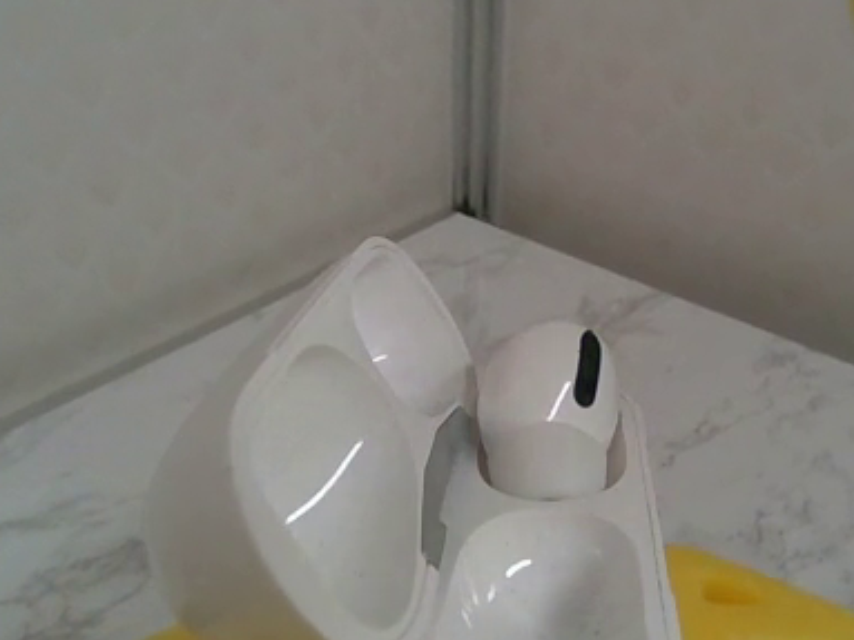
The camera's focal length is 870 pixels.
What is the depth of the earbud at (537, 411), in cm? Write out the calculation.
Real size ≈ 1.4 cm
Endpoints: (478, 411), (616, 411)
Apparent size = 616 - 478 = 138 px
Depth = focal length · real size / apparent size = 870 · 1.4 / 138 = 8.8 cm
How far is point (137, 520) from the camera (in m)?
0.493
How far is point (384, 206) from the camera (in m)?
0.831
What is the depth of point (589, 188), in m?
0.843
